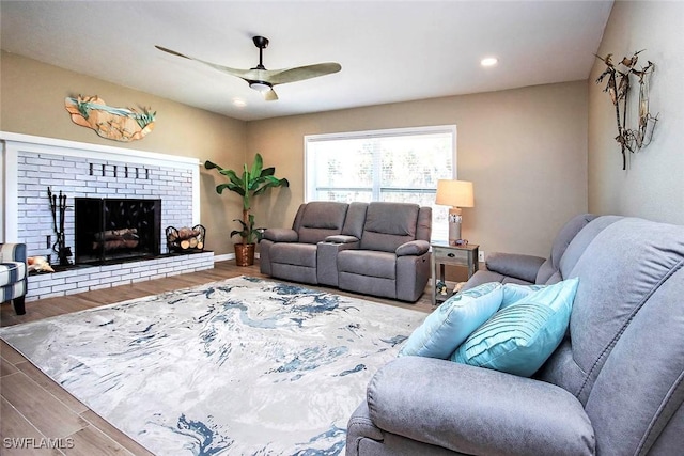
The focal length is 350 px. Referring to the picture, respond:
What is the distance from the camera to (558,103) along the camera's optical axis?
396 centimetres

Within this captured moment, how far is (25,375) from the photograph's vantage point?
2121mm

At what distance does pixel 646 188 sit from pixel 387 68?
2.64 m

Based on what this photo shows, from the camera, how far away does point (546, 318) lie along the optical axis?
1015 millimetres

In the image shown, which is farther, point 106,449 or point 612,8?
point 612,8

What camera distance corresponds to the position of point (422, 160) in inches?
191

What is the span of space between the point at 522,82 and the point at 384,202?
2.12 metres

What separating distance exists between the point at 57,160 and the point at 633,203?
5.30 metres

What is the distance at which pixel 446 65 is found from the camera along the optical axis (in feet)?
11.7

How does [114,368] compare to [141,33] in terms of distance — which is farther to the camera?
[141,33]

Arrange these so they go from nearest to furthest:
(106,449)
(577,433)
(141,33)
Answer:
(577,433) < (106,449) < (141,33)

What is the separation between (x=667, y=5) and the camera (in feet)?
4.85

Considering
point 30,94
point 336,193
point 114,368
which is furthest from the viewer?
point 336,193

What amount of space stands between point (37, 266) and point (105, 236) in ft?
2.82

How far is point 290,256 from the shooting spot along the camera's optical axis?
4.61 m

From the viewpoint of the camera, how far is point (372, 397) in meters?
0.95

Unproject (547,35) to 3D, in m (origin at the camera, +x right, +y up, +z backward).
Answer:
(1.71, 1.59, -2.91)

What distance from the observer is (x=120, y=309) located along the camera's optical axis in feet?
11.0

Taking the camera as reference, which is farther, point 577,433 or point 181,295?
point 181,295

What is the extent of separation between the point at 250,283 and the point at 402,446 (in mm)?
3750

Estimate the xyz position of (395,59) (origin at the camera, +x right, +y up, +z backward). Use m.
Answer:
(0.53, 1.66, -3.46)

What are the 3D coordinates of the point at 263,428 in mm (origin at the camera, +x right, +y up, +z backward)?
(-374, -956, -1672)

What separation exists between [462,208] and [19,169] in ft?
16.5
